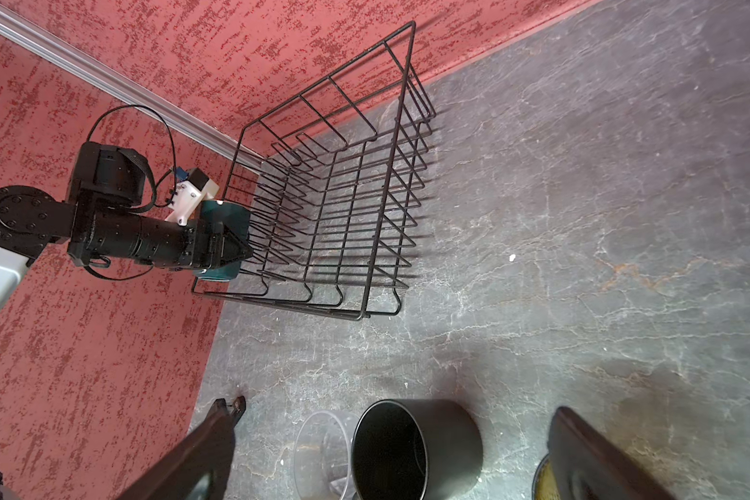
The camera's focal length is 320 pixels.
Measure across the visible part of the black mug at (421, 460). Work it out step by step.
Real size ≈ 11.9 cm
Endpoints: (351, 462), (481, 460)
Apparent size = √((481 - 351)² + (462 - 460)²) = 130 px
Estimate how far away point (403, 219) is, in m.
0.44
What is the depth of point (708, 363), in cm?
23.1
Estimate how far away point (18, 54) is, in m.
0.57
